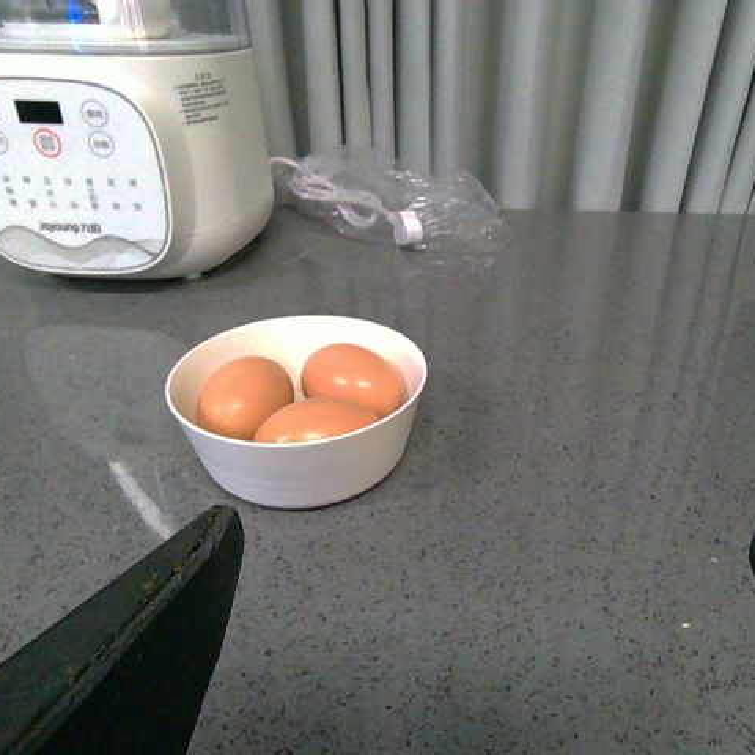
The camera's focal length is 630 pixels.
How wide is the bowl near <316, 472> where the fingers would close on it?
approximately 105 millimeters
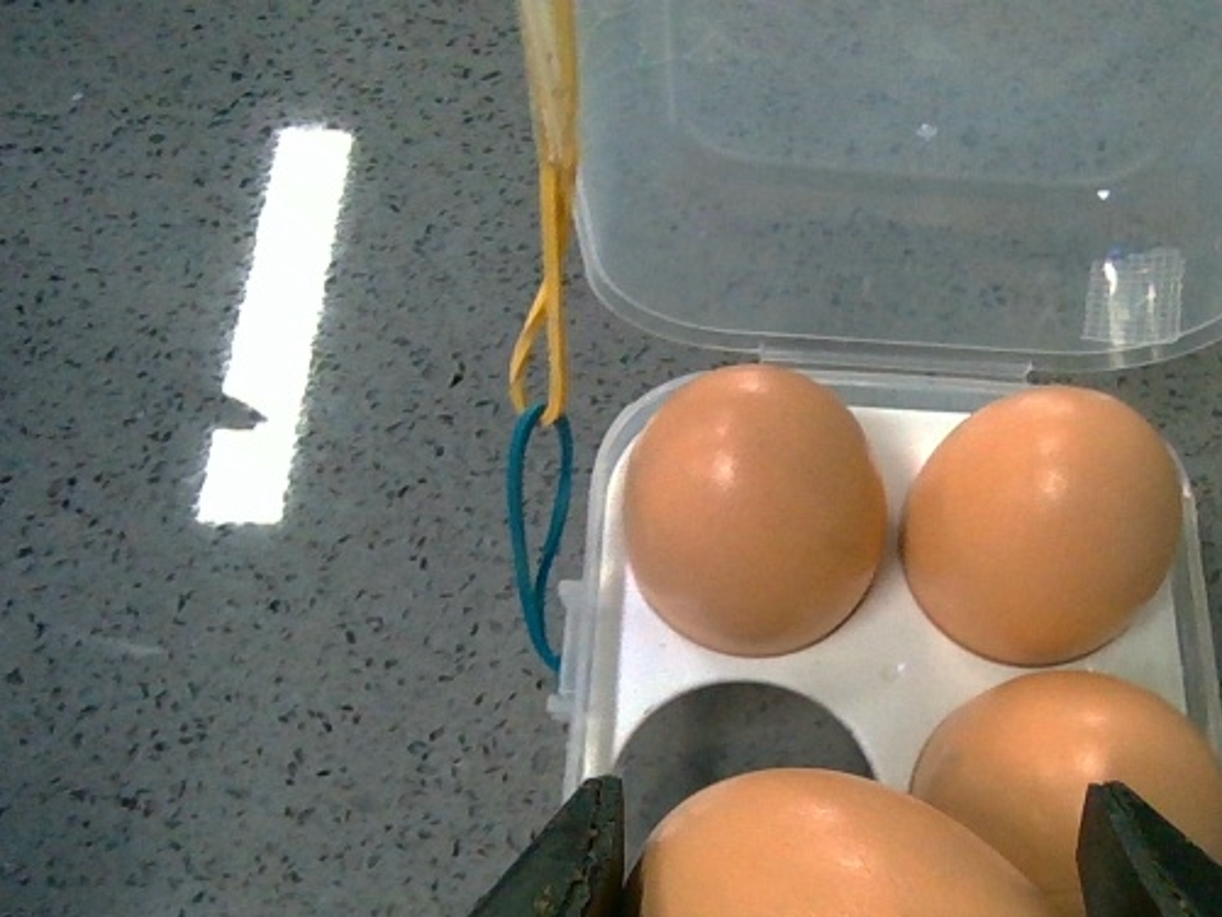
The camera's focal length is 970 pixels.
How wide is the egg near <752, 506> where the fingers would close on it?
approximately 40 millimeters
